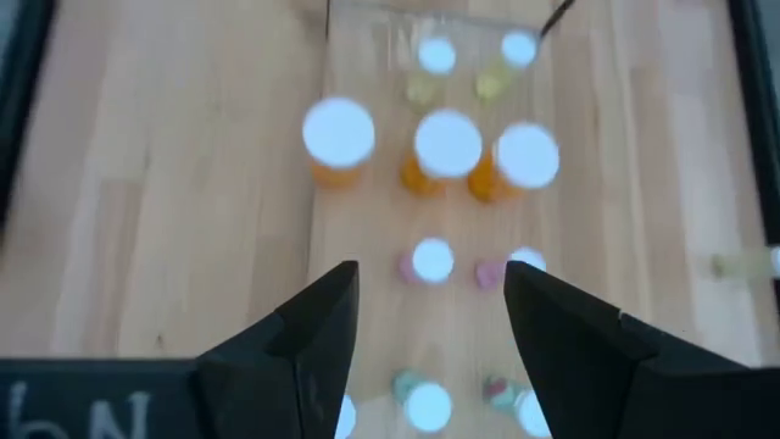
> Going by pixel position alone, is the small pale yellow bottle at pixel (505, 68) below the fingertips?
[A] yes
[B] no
B
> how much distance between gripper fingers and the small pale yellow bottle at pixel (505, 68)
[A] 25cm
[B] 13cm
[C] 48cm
A
